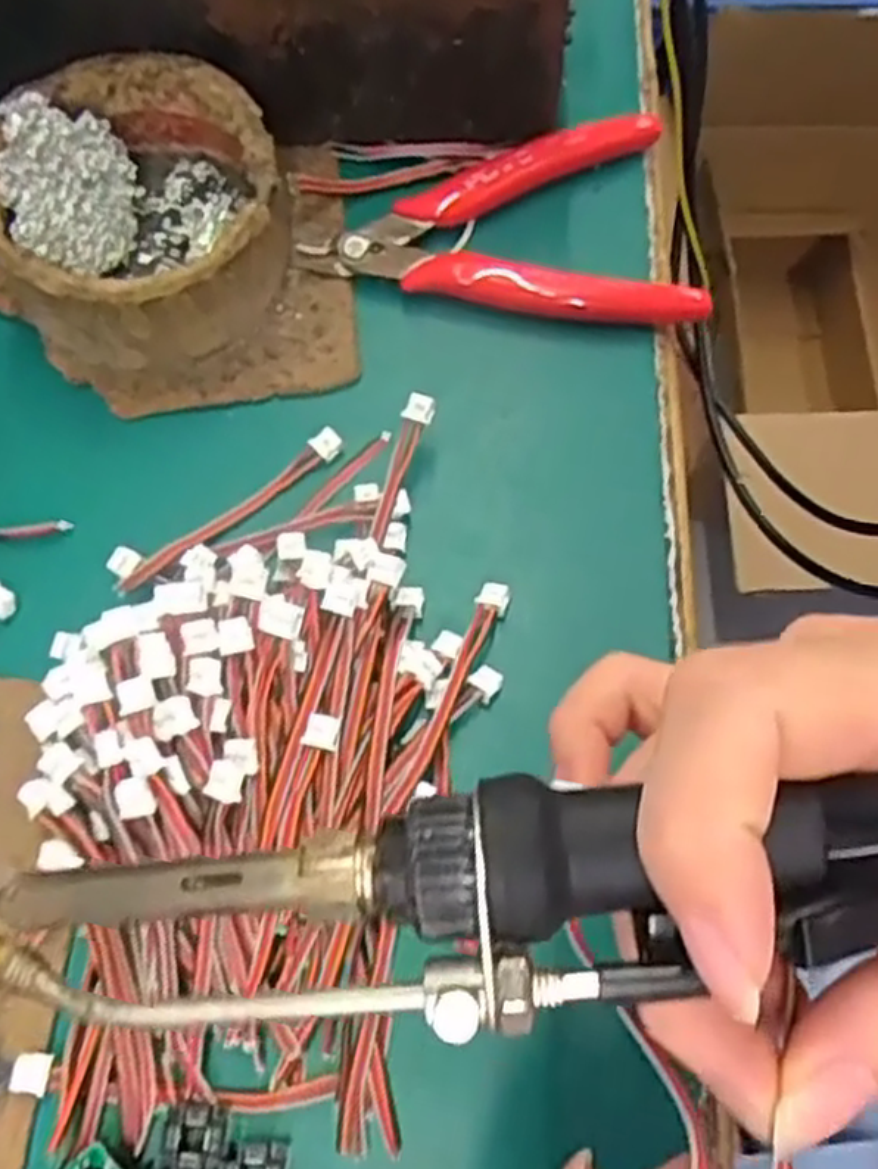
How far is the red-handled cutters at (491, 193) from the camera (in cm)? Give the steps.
Endpoints: (298, 247), (654, 145)
True size ~ 11.8 cm
Size in the image = sqrt((654 - 298)**2 + (247 - 145)**2) = 370 px
Focal length ~ 1040 px
Distance from the camera = focal length * true size / size in the image = 1040 * 11.8 / 370 = 33.2 cm
